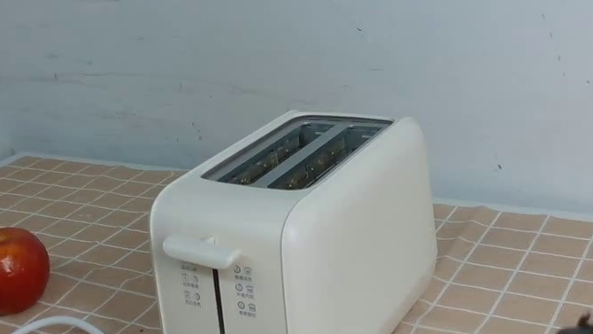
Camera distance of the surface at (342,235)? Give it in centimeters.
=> 52.2cm.
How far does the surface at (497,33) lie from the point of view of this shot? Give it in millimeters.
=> 796mm.
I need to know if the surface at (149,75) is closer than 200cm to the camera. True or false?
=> True.
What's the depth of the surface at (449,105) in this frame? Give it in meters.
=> 0.851m.
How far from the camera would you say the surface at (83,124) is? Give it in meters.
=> 1.150m.
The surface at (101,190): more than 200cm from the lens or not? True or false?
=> False.
